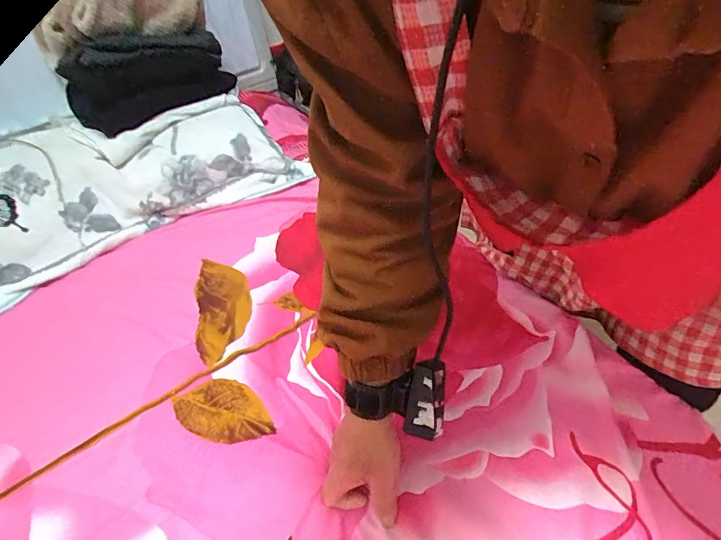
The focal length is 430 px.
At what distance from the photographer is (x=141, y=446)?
515mm

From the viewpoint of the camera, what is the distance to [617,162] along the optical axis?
10.02 inches

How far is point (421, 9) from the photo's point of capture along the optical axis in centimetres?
22.6

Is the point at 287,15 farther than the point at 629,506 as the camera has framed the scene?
No

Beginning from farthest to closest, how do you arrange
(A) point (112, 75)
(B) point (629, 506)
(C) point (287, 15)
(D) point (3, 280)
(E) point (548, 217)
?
1. (A) point (112, 75)
2. (D) point (3, 280)
3. (B) point (629, 506)
4. (E) point (548, 217)
5. (C) point (287, 15)

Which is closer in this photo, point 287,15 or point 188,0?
point 287,15

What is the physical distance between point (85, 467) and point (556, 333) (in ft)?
1.97

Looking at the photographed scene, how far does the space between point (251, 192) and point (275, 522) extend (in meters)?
0.55

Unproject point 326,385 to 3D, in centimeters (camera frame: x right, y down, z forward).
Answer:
(-4.3, 14.7, 55.0)

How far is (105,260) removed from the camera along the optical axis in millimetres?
730

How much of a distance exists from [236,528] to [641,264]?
1.468 ft

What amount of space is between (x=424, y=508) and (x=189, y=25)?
87.7cm

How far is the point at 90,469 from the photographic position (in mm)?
497

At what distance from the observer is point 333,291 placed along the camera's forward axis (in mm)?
400

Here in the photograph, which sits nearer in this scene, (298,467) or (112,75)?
(298,467)

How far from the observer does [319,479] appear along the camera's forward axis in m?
0.48

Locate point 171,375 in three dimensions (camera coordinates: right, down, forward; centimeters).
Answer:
(-25.5, 14.2, 58.6)

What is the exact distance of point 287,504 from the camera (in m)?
0.46

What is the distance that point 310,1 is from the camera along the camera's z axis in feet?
0.81

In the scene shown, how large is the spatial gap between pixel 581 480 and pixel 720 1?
1.444ft

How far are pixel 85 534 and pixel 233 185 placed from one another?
21.89 inches

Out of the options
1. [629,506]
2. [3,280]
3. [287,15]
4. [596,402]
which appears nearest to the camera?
[287,15]

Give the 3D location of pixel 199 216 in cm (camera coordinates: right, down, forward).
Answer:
(-29.1, -9.6, 78.2)
